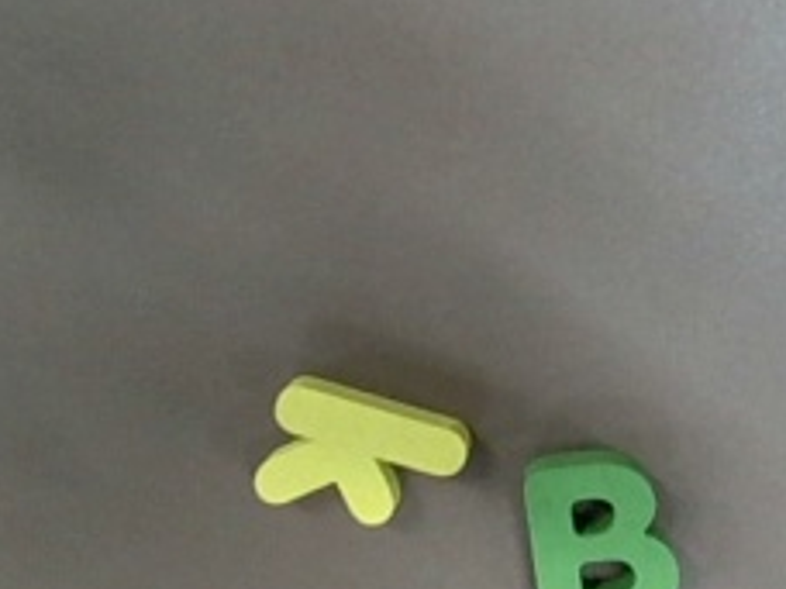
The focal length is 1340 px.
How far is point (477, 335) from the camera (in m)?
0.231
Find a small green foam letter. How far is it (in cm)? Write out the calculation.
Pixel: (605, 566)
Opposite edges: (531, 549), (661, 534)
Size in pixels = √((661 - 531)² + (549 - 534)²) = 131 px
Actual size ≈ 2.3 cm
Distance from the camera = focal length · actual size / size in pixels = 1340 · 2.3 / 131 = 23.5 cm
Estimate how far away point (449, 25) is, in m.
0.222
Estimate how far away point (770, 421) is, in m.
0.233
